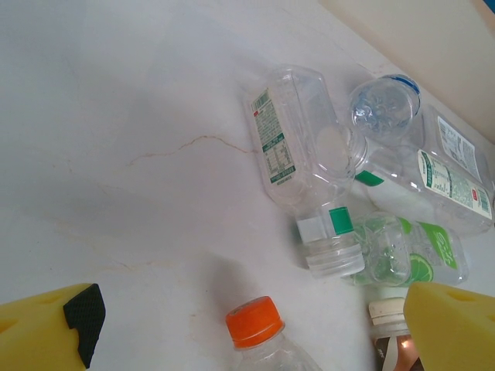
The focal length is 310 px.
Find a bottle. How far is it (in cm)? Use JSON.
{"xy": [305, 162], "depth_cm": 21.3}
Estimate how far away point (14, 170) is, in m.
0.160
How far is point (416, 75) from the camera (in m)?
0.507
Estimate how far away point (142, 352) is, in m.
0.163
